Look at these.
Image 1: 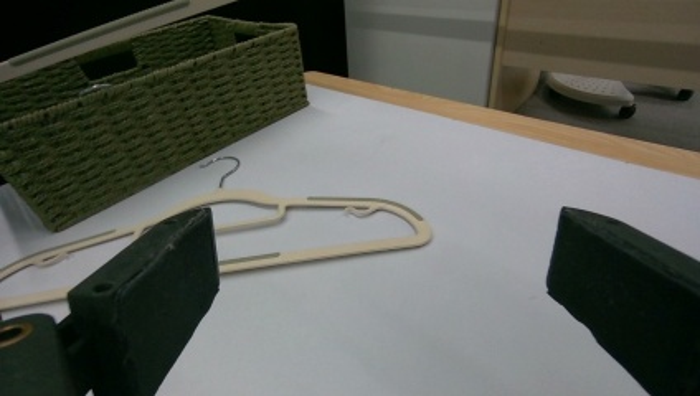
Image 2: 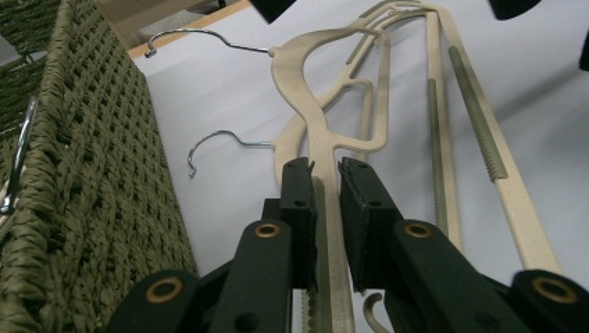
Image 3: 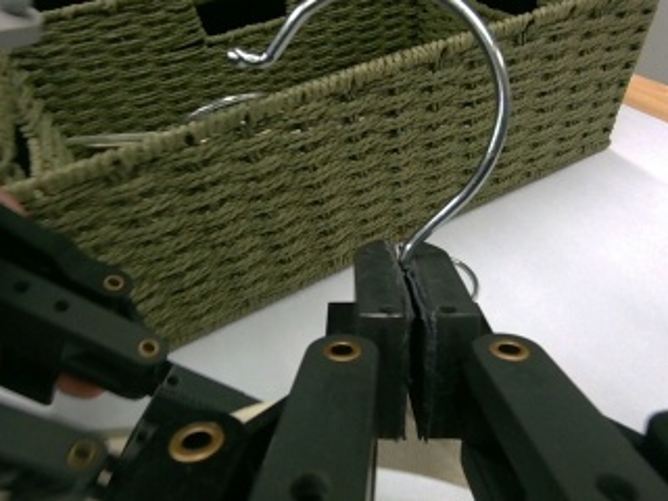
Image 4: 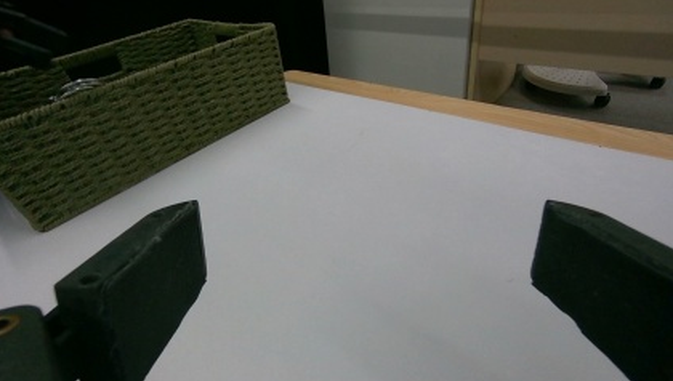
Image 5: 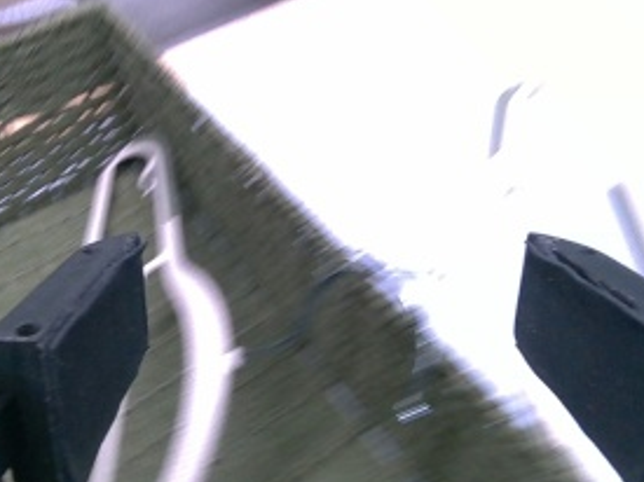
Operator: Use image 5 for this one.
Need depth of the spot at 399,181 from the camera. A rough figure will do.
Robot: 368 mm
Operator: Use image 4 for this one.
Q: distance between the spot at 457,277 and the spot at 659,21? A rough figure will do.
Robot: 1278 mm
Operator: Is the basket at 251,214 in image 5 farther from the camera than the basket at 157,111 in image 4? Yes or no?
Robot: no
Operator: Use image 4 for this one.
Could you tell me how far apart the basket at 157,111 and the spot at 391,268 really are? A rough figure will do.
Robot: 342 mm
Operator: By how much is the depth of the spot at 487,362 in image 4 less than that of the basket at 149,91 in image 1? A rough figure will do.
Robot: 189 mm
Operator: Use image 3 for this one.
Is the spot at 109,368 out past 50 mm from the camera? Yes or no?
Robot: yes
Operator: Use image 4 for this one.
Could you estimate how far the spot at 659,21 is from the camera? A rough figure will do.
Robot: 1023 mm
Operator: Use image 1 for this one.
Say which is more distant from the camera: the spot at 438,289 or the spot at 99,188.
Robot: the spot at 99,188
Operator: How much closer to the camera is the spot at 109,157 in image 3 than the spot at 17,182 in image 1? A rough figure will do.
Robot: 161 mm
